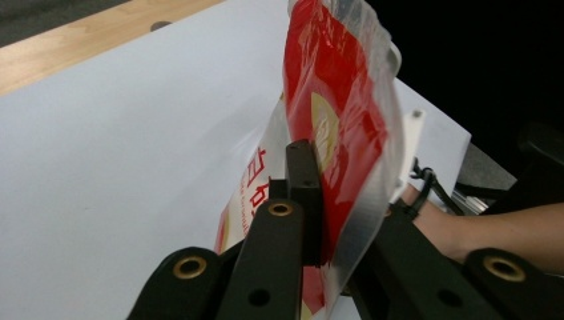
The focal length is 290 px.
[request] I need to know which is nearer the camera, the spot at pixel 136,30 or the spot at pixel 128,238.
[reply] The spot at pixel 128,238, it seems.
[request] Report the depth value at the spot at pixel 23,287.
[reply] It's roughly 23.7 cm from the lens.
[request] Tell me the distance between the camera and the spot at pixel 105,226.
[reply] 27.8 cm.
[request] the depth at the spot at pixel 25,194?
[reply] The camera is 27.0 cm from the spot at pixel 25,194.
